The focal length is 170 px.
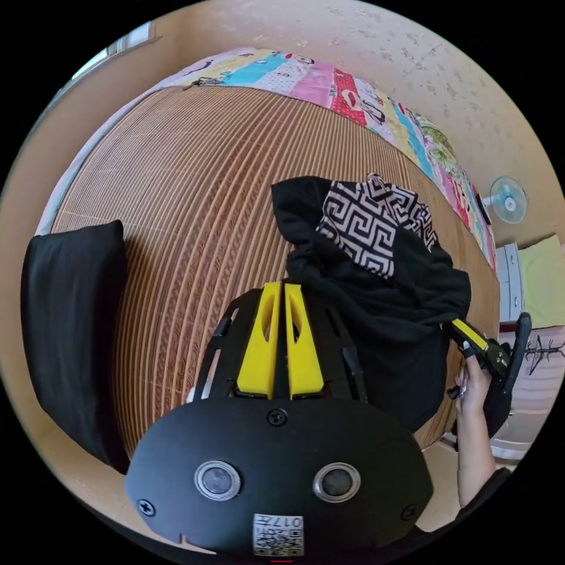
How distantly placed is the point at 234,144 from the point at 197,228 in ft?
0.554

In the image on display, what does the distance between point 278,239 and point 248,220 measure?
0.047 metres

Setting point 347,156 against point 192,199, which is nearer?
point 192,199

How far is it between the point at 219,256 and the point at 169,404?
211 millimetres

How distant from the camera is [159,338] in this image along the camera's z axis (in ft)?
0.540

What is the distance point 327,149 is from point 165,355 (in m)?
0.432

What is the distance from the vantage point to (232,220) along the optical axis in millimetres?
200

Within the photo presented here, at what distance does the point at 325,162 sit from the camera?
0.805 ft

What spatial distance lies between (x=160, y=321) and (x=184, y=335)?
0.035 metres

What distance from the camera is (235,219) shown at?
20.1 centimetres

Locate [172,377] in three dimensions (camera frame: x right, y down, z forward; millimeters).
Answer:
(-141, 113, 163)

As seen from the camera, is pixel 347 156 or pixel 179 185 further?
pixel 347 156

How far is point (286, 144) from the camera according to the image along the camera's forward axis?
0.232 metres

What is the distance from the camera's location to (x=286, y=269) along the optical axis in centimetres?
21.1

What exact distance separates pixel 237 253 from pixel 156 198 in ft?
0.498

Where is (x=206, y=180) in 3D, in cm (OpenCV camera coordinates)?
(-11.2, -15.4, 19.5)

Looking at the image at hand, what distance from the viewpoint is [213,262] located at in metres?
0.190

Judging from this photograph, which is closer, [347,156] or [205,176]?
[205,176]

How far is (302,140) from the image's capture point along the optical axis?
9.52 inches

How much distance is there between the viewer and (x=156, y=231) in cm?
17.2

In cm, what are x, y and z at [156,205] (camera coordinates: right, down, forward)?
(-17.8, -11.4, 17.4)
